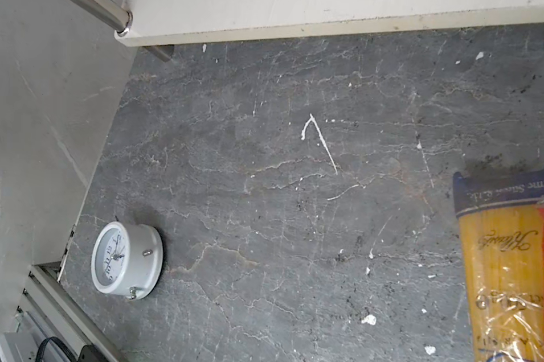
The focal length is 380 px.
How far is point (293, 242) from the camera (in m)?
0.372
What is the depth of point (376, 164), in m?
0.337
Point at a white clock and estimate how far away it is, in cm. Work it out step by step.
Position in the image: (126, 257)
Edge pixels: (122, 295), (131, 225)
Size in pixels = sqrt((131 - 122)^2 + (295 - 225)^2) = 71 px
True size: about 7.7 cm
Distance = focal length * true size / size in pixels = 380 * 7.7 / 71 = 41.2 cm
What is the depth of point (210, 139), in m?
0.457
